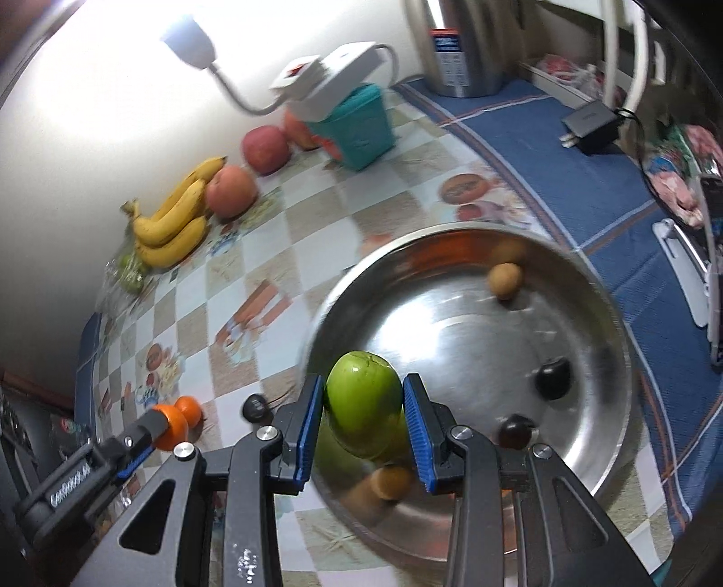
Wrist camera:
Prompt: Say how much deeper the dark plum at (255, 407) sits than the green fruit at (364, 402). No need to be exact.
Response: 10 cm

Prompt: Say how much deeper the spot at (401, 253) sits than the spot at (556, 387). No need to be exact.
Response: 6 cm

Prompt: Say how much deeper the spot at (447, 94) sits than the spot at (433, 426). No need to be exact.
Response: 22 cm

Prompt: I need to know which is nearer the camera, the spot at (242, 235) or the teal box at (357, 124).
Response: The teal box at (357, 124)

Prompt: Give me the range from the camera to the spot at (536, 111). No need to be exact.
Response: 24 cm

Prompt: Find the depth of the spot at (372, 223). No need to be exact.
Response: 26 cm

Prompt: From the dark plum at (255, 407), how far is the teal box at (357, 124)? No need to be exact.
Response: 29 cm

